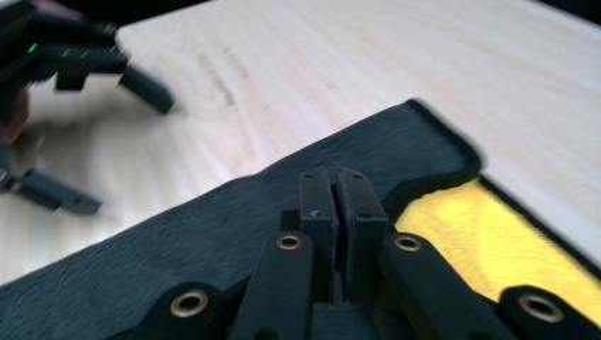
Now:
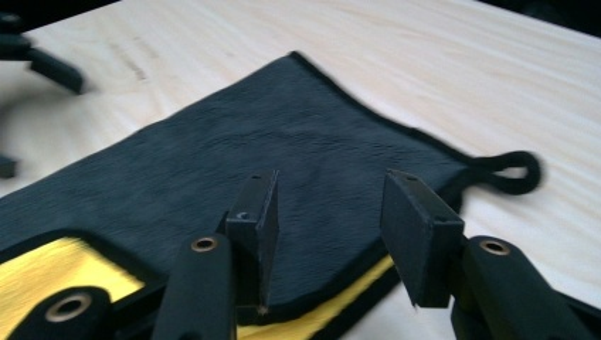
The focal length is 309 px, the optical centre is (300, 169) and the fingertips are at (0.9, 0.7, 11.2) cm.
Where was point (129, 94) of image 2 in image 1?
[217, 122]
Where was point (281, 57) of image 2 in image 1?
[398, 104]
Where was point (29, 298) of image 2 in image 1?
out of view
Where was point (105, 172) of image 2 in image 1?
[192, 233]
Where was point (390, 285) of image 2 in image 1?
out of view
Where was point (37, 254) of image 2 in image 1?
out of view
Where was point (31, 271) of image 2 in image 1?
out of view
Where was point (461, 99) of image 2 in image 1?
out of view
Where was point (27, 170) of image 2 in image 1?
[107, 207]
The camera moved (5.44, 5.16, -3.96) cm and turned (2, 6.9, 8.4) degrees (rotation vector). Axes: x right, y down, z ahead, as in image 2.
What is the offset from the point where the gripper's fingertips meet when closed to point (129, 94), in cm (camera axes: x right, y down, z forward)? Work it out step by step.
In image 1: (217, 122)
Lens distortion: small
With the camera's turn undone = (217, 122) rotated by (-2, -6.9, -8.4) degrees = (171, 147)
Disparity in y = 147 - 94 = 53 px
Pixels from centre = 147 - 169 = -22 px
Depth = (focal length · move down - pixels from centre · move ahead) / disparity = (309 · 5.16 - (-22) · (-3.96)) / 53 = (1594.44 - 87.12) / 53 = 1507.32 / 53 = 28.4 cm
Right of the camera = (x - centre x) · depth / focal length = (129 - 300) · 28.4 / 309 = -15.7 cm
Down from the camera = (y - centre y) · depth / focal length = (94 - 169) · 28.4 / 309 = -6.9 cm
Offset = (right, down, depth) - fingertips = (-15.7, -6.9, 28.4) - (0.9, 0.7, 11.2) = (-16.6, -7.6, 17.2) cm
Would the fingertips close on that exact spot? no
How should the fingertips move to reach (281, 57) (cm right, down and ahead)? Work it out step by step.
In image 1: (398, 104)
Lens distortion: small
With the camera's turn undone = (398, 104) rotated by (-2, -6.9, -8.4) degrees = (349, 106)
Disparity in x = 349 - 281 = 68 px
Pixels from centre = 349 - 300 = 49 px
Depth = (focal length · move right - pixels from centre · move ahead) / disparity = (309 · 5.44 - 49 · (-3.96)) / 68 = (1680.96 - (-194.04)) / 68 = 1875 / 68 = 27.6 cm
Right of the camera = (x - centre x) · depth / focal length = (281 - 300) · 27.6 / 309 = -1.7 cm
Down from the camera = (y - centre y) · depth / focal length = (57 - 169) · 27.6 / 309 = -10.0 cm
Offset = (right, down, depth) - fingertips = (-1.7, -10.0, 27.6) - (0.9, 0.7, 11.2) = (-2.6, -10.7, 16.4) cm
Would the fingertips close on that exact spot? no
